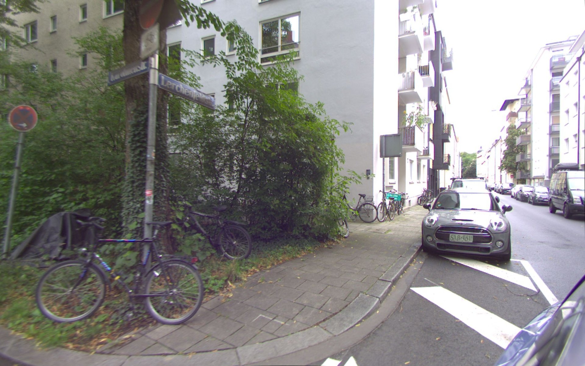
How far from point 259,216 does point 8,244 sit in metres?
4.10

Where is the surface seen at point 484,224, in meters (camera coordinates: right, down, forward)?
(3.92, 0.86, 6.04)

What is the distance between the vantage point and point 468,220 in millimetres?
6224

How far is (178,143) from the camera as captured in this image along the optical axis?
685cm

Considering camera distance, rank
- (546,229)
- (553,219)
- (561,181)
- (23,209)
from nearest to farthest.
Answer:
(23,209) → (546,229) → (553,219) → (561,181)

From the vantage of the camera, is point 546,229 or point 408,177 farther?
point 408,177

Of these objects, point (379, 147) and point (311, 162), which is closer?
point (311, 162)

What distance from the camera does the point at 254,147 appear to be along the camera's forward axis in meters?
6.24

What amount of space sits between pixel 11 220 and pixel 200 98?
4.21 meters

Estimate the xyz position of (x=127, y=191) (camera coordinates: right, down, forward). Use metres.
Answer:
(-2.21, 0.16, 4.16)

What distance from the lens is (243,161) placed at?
24.2ft

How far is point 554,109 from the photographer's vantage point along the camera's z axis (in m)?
38.9

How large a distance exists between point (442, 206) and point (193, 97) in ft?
20.7

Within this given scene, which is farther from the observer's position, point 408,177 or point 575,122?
point 575,122

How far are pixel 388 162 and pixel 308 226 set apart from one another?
6656 millimetres

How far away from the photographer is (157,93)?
426 cm

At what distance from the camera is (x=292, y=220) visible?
7.44 m

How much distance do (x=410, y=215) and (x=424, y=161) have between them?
453 inches

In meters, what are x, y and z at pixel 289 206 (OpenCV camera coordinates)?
(0.02, 0.60, 7.06)

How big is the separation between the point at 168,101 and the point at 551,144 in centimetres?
5051

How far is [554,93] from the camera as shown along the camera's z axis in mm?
39477

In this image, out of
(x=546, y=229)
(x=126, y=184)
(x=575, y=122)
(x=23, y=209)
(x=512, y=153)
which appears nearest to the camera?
(x=126, y=184)

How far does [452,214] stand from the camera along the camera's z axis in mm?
6551
